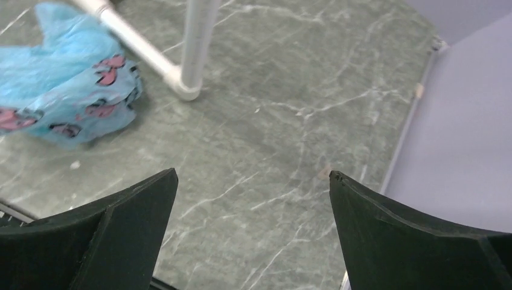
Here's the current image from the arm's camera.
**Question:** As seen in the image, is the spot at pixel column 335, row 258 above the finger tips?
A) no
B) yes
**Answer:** A

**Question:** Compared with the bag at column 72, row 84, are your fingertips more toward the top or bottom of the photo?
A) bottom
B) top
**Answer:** A

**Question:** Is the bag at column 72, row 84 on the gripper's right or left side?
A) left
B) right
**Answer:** A

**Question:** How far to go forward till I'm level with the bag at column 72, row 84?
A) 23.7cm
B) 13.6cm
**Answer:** B

